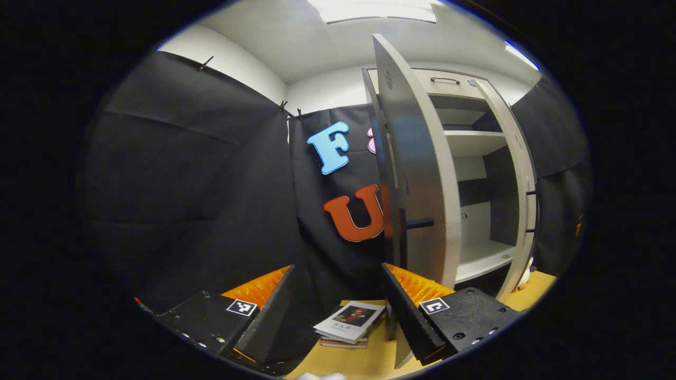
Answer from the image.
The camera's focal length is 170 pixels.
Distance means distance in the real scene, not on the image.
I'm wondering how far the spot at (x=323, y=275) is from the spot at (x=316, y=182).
0.654 metres
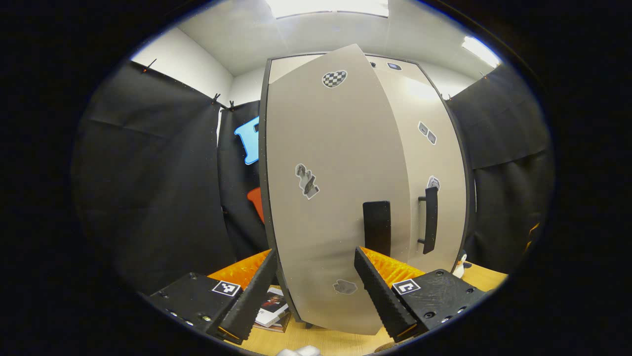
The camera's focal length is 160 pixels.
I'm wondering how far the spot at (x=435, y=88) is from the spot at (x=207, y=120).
1.081 metres
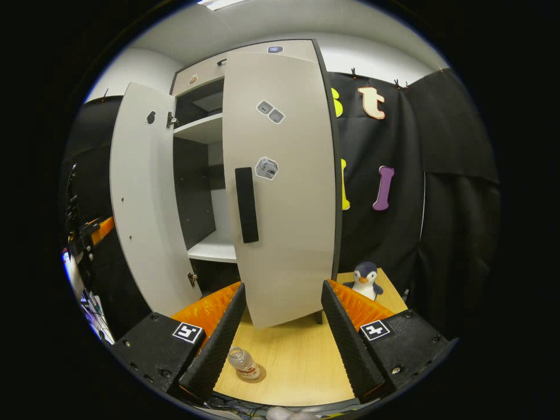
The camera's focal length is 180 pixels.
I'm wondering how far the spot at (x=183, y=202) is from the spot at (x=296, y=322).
0.609 metres
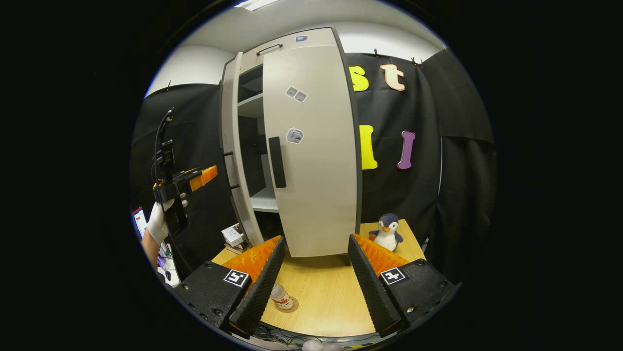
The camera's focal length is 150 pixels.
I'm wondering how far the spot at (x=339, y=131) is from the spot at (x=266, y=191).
0.462 metres
